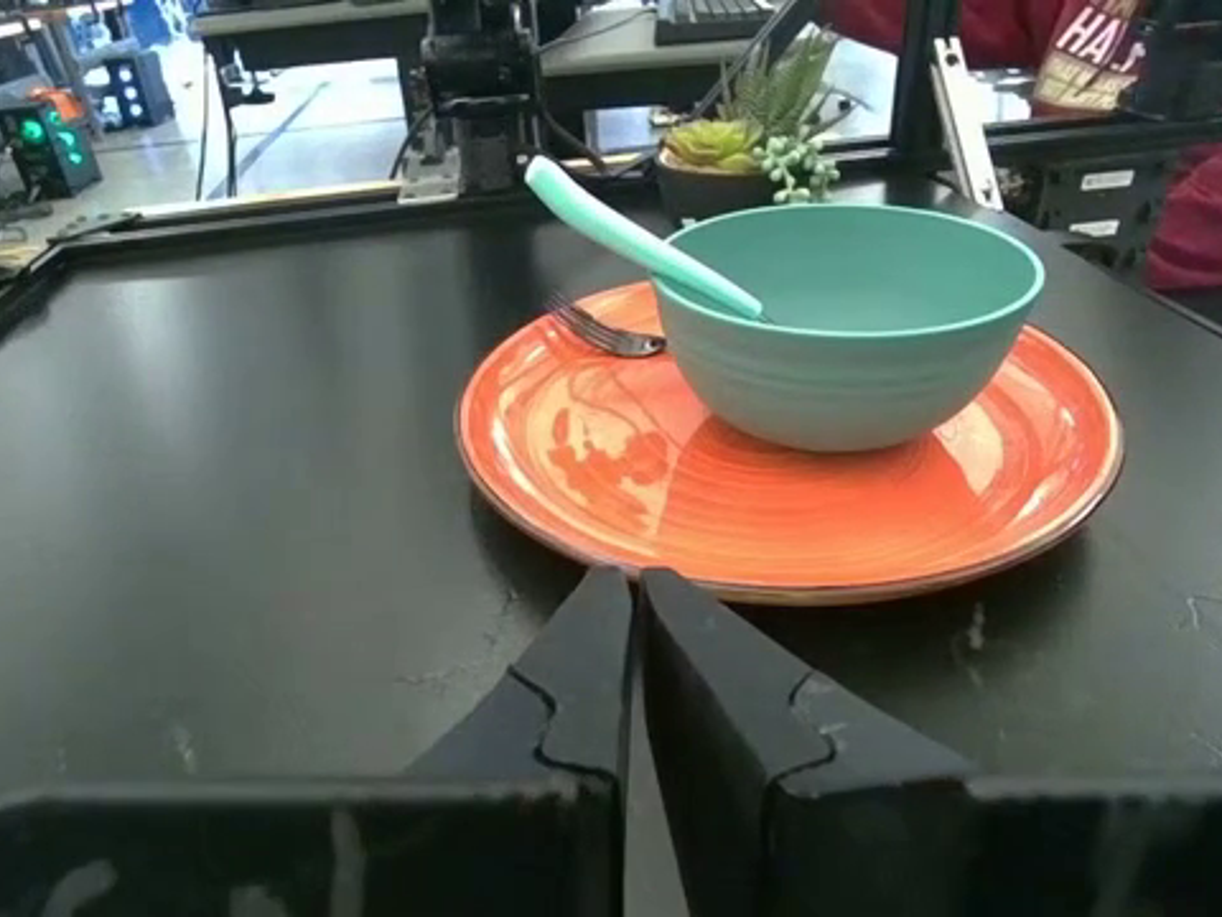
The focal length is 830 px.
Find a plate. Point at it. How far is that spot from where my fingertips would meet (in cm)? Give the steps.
Where the fingertips would meet: at (637, 610), depth ~ 11.0 cm
Plate: at (607, 459), depth ~ 34.9 cm
Forward = object depth - fingertip depth = 34.9 - 11.0 = 23.9 cm
Right of the fingertips ~ 0.9 cm
Down from the fingertips ~ -2.2 cm
Straight-line distance = sqrt(forward**2 + right**2 + down**2) = sqrt(23.9**2 + 0.9**2 + (-2.2)**2) = 24.0 cm
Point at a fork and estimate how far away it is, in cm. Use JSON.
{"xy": [627, 345], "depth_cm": 42.1}
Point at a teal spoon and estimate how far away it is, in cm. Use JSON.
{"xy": [630, 227], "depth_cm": 31.7}
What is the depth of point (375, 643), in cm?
29.0
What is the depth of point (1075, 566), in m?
0.290
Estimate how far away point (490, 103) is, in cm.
65.1
